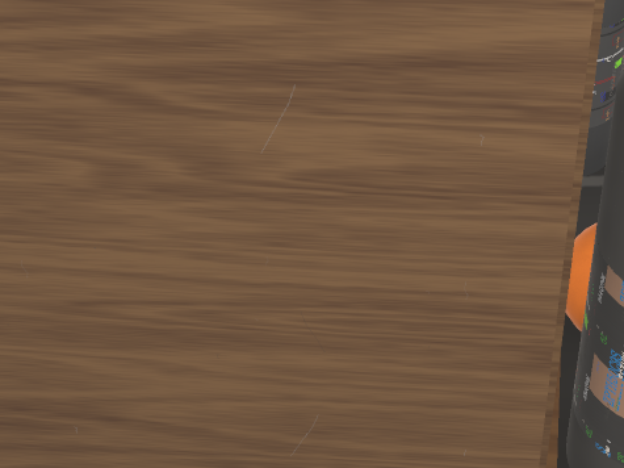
Prompt: Please determine how far apart point [258, 333] and point [427, 149] are. [millimeters]
Response: Roughly 101 millimetres.

Prompt: So how much further back is point [561, 398] than point [258, 333], then in millimeters?
Response: Roughly 261 millimetres.

Prompt: Tell me how far into the scene point [288, 96] sits, measured from the camera. [millimeters]
Response: Roughly 372 millimetres.

Prompt: what is distance of point [372, 171] to the camera
[millimeters]
Response: Roughly 387 millimetres.

Prompt: Say the depth of point [68, 233]. [millimeters]
Response: Roughly 420 millimetres.

